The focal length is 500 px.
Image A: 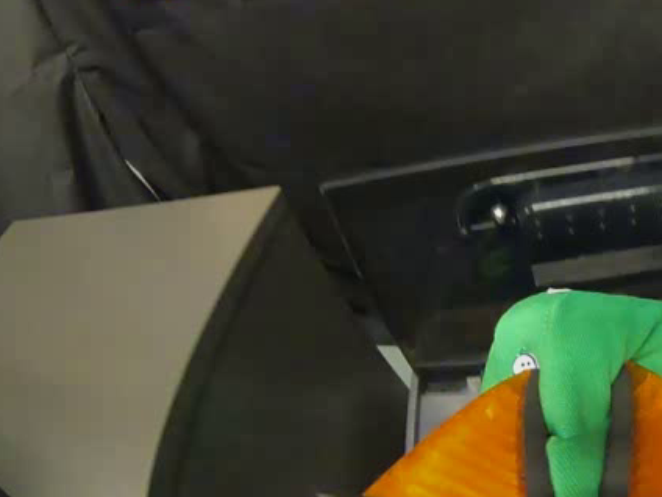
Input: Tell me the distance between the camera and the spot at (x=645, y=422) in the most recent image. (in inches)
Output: approximately 3.8 inches
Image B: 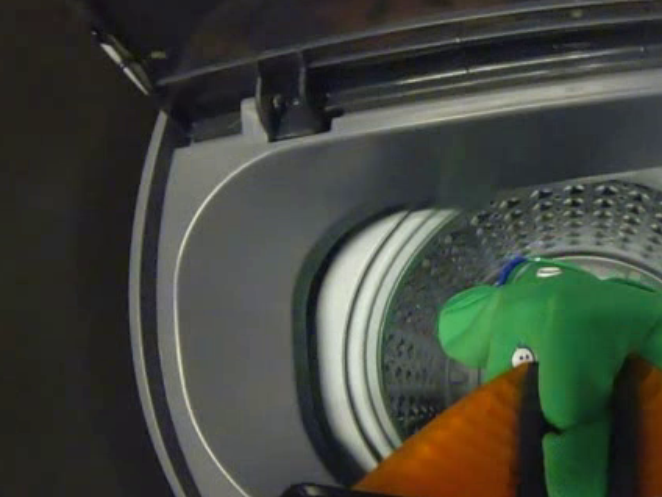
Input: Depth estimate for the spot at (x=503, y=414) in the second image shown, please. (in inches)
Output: approximately 4.7 inches
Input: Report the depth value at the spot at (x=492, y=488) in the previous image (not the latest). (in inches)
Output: approximately 3.5 inches
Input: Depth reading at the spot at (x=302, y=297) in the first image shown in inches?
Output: approximately 13.7 inches
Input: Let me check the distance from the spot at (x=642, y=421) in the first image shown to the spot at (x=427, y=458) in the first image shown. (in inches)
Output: approximately 2.0 inches
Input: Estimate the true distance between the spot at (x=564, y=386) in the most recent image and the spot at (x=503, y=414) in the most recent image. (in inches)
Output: approximately 0.8 inches
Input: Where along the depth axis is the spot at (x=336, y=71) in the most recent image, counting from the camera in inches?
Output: approximately 9.3 inches
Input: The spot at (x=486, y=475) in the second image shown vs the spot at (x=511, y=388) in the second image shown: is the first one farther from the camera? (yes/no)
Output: no
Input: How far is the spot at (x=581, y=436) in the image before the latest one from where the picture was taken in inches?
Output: approximately 4.1 inches
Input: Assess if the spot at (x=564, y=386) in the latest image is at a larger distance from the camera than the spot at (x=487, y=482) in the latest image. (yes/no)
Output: yes
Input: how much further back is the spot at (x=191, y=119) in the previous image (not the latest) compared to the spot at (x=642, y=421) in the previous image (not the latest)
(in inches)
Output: approximately 34.6 inches
